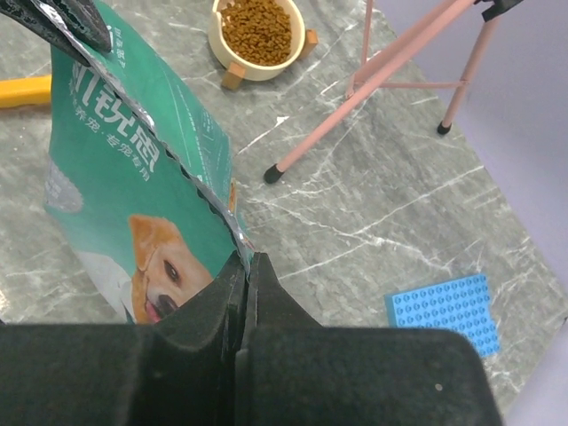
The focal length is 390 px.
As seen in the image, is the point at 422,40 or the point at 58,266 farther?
the point at 58,266

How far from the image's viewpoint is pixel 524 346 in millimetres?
687

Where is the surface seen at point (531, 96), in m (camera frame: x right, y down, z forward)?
(0.366, -0.173, 0.584)

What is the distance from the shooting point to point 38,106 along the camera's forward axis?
0.429m

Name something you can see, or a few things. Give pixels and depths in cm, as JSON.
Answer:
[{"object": "bag", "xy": [122, 169], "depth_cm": 18.6}, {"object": "cream bowl", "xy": [259, 73], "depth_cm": 50.4}]

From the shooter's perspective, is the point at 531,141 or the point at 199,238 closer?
the point at 199,238

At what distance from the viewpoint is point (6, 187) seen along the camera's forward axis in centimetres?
40.7

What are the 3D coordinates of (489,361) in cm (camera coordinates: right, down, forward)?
(33.9, 24.6, 65.1)

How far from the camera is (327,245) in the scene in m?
0.557

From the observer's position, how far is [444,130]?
663 millimetres

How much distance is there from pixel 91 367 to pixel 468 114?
0.741 m

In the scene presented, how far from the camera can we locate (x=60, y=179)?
227mm

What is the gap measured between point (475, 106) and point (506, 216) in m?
0.211

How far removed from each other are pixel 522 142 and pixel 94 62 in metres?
0.675

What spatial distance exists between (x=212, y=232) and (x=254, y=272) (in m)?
0.056

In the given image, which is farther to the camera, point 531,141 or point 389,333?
point 531,141

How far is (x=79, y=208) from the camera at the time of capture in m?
0.233

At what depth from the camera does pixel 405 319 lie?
571mm
